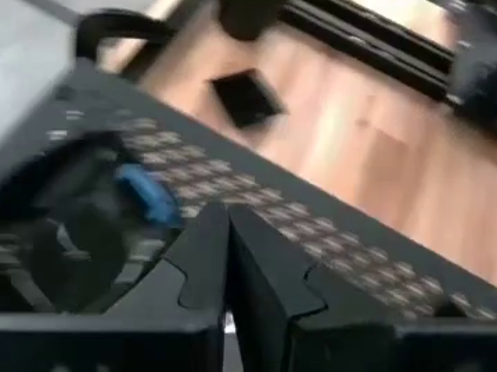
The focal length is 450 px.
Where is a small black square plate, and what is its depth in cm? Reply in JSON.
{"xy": [245, 94], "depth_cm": 45.7}
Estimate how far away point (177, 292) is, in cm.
6.3
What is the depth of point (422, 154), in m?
0.47
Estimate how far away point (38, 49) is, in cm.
148.4
